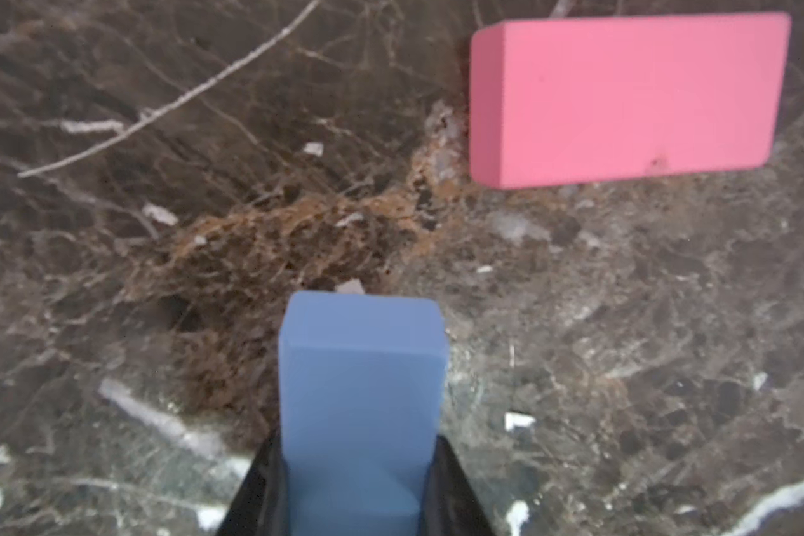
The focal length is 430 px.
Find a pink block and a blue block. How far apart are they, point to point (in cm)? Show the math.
Pink block: at (599, 98), depth: about 8.1 cm
Blue block: at (362, 347), depth: about 7.2 cm
Gap in the image plane: about 6.2 cm
Depth gap = 8.1 - 7.2 = 0.9 cm
Straight-line distance = sqrt(gap in the image plane^2 + depth gap^2) = sqrt(6.2^2 + 0.9^2) = 6.3 cm
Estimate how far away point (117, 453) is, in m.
0.099
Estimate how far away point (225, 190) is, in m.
0.090
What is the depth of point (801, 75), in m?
0.104
